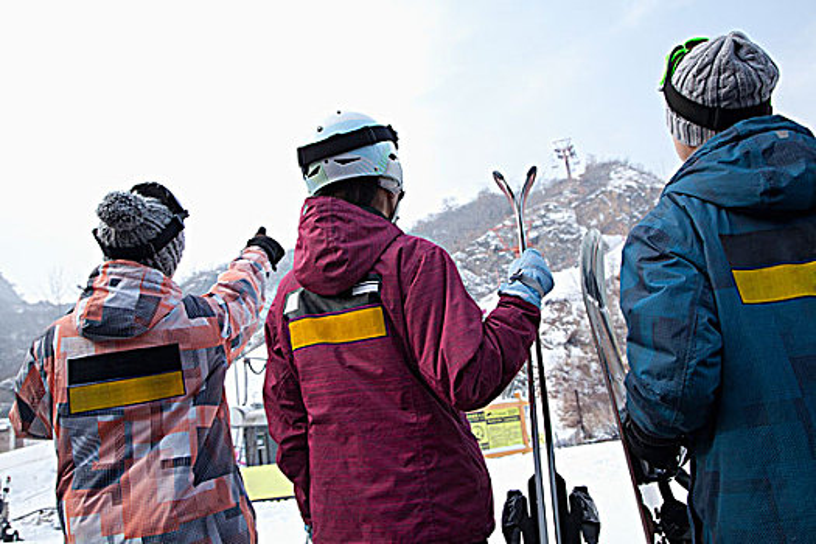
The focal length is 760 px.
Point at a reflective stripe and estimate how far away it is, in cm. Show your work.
Location: (125, 392)
Edge pixels: (69, 401), (182, 383)
Size in pixels = sqrt((182 - 69)^2 + (401 - 383)^2) = 114 px
Real size ≈ 27.5 cm
Distance from the camera = focal length * real size / size in pixels = 760 * 27.5 / 114 = 183.3 cm
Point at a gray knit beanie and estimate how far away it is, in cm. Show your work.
Location: (720, 81)
Edge pixels: (669, 125), (760, 48)
Size in pixels = sqrt((760 - 669)^2 + (125 - 48)^2) = 119 px
Real size ≈ 23.8 cm
Distance from the camera = focal length * real size / size in pixels = 760 * 23.8 / 119 = 152.0 cm
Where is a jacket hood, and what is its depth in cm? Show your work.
Location: (338, 244)
Edge pixels: (297, 280), (375, 213)
Size in pixels = sqrt((375 - 297)^2 + (280 - 213)^2) = 103 px
Real size ≈ 21.2 cm
Distance from the camera = focal length * real size / size in pixels = 760 * 21.2 / 103 = 156.4 cm
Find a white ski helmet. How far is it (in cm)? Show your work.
Location: (350, 153)
Edge pixels: (297, 153), (395, 153)
Size in pixels = 395 - 297 = 98 px
Real size ≈ 22.8 cm
Distance from the camera = focal length * real size / size in pixels = 760 * 22.8 / 98 = 176.8 cm
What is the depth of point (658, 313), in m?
1.37
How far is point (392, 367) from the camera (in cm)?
153.3
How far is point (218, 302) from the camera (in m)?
2.02
